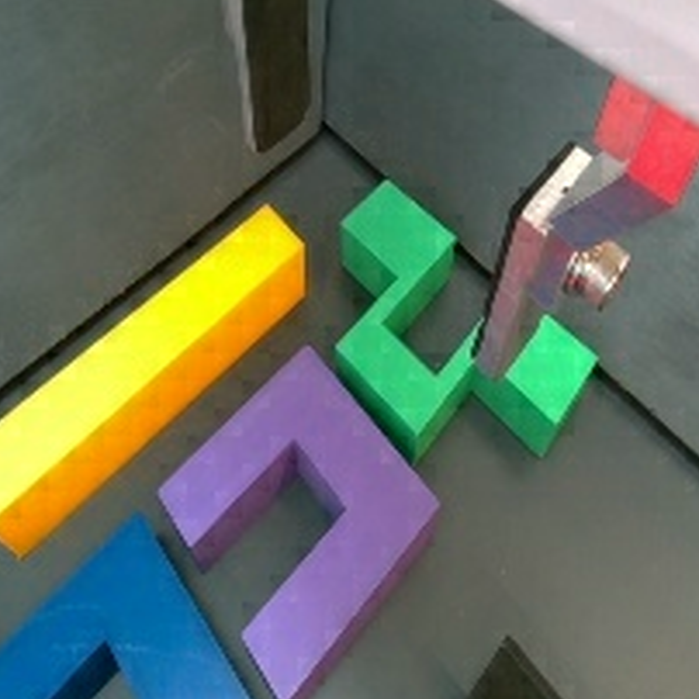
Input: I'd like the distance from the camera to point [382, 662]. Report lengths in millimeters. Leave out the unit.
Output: 263
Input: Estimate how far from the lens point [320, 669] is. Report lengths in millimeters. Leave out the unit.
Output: 245
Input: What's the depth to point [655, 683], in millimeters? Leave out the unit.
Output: 261
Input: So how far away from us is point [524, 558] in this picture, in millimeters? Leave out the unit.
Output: 286
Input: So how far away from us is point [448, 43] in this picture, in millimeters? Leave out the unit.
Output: 375
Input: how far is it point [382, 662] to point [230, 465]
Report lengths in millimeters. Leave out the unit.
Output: 104
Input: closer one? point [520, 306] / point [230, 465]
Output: point [520, 306]
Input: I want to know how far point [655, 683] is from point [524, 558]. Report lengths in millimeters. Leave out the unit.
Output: 71
